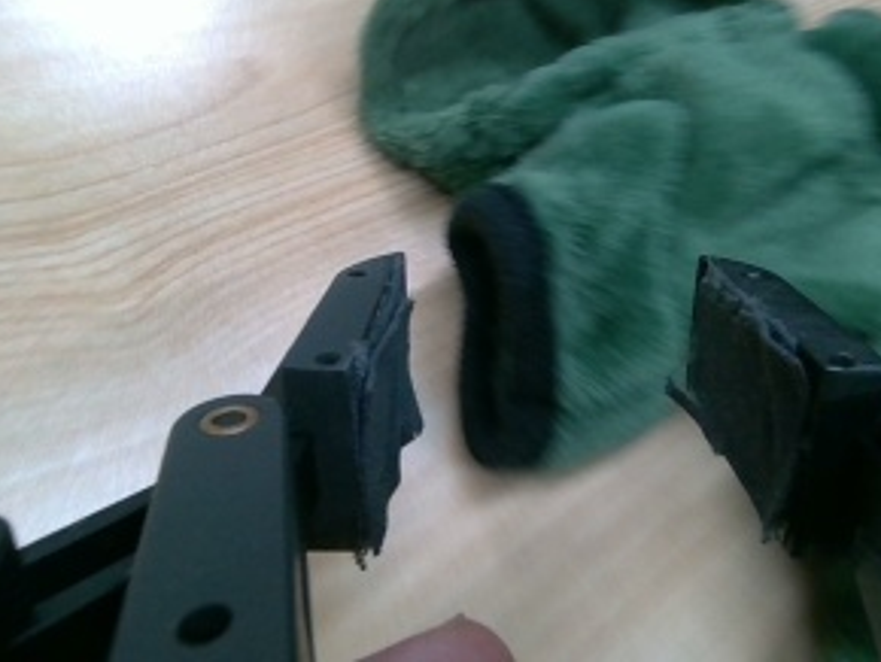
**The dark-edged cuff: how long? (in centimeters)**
5.5 centimeters

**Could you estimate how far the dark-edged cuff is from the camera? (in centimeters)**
12.5 centimeters

